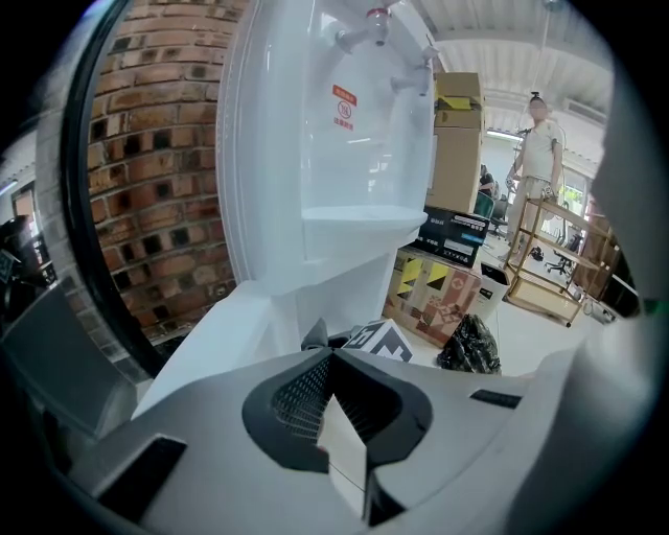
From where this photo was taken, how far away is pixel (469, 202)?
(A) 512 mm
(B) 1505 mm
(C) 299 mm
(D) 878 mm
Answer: C
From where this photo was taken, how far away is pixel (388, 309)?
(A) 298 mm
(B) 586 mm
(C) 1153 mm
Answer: B
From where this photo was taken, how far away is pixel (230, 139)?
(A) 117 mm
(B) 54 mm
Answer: A
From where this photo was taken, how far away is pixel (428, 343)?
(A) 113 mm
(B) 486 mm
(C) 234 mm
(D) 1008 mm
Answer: B
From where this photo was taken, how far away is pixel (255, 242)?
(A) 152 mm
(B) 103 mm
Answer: B
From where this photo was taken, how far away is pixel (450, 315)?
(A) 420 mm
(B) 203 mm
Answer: A
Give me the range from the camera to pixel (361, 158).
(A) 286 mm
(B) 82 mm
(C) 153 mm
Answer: C
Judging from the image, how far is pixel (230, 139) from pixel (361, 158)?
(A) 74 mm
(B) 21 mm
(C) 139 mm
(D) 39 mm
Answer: C
